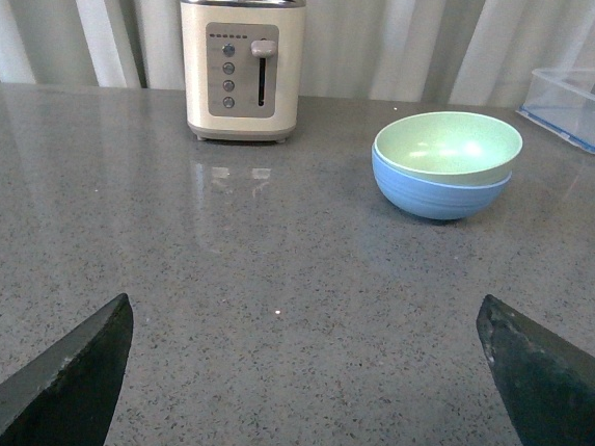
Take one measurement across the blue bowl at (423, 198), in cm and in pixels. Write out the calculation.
Physical size ≈ 11.0 cm
Opposite edges: (375, 178), (493, 200)
Size in the image = √((493 − 375)² + (200 − 178)²) = 120 px
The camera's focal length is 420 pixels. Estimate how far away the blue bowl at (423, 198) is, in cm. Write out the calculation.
Depth = focal length × physical size ÷ size in the image = 420 × 11.0 ÷ 120 = 38.5 cm
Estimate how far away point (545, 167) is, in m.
0.551
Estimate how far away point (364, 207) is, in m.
0.437
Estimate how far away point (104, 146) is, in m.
0.550
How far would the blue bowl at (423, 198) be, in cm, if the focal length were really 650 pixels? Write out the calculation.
Depth = focal length × physical size ÷ size in the image = 650 × 11.0 ÷ 120 = 59.6 cm
